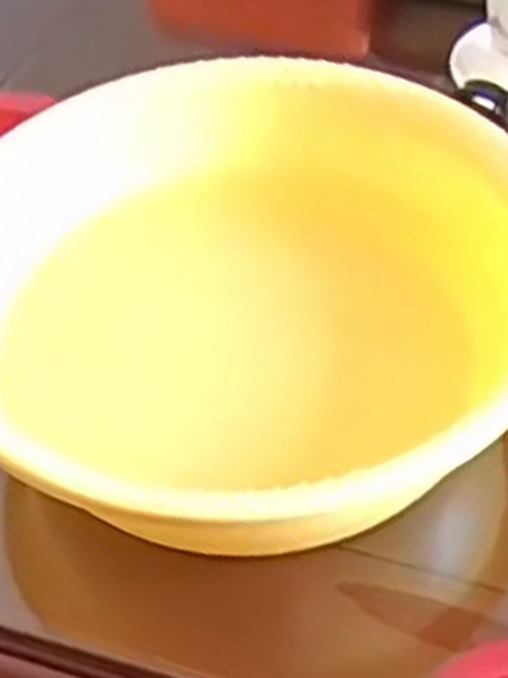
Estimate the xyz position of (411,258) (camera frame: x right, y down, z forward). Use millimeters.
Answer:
(81, -41, 583)

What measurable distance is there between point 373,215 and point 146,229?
11.5 centimetres

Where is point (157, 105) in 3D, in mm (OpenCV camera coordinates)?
(-48, -117, 589)

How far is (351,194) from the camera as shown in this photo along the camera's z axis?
59.1 centimetres

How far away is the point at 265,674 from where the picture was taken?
571mm

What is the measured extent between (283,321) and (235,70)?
0.13 metres

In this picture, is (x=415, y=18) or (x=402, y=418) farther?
(x=415, y=18)

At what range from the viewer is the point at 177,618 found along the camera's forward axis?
56.4cm

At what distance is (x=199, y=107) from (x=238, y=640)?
0.27 metres

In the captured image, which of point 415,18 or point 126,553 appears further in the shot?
point 415,18

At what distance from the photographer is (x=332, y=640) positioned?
0.57 metres

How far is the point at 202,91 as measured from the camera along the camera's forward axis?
593 mm

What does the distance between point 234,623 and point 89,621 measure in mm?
71

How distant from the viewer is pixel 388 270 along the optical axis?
0.58 metres

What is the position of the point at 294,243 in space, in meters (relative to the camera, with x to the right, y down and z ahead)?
(0.021, -0.048, 0.587)

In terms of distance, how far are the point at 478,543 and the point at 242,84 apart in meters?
0.27

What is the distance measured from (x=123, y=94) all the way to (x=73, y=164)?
0.144 feet

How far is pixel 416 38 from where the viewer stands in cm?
85.1

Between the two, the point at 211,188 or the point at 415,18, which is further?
the point at 415,18

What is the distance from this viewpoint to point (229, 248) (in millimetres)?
585

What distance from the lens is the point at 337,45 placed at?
857 millimetres
